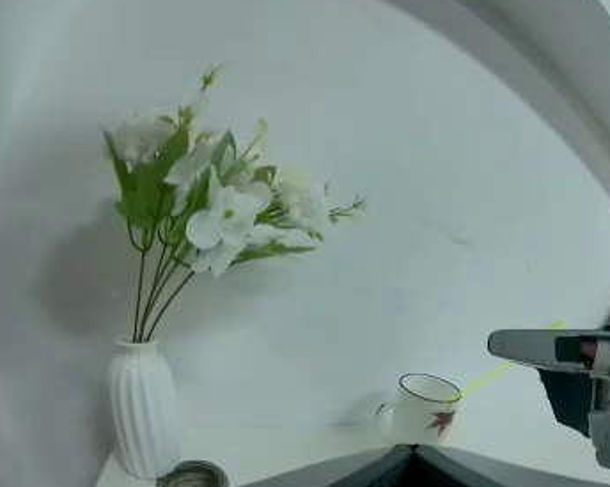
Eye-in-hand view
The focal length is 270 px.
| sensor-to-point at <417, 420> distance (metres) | 0.222 |
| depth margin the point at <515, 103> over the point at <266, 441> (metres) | 0.083 |
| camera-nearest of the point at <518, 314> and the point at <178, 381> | point at <178, 381> |
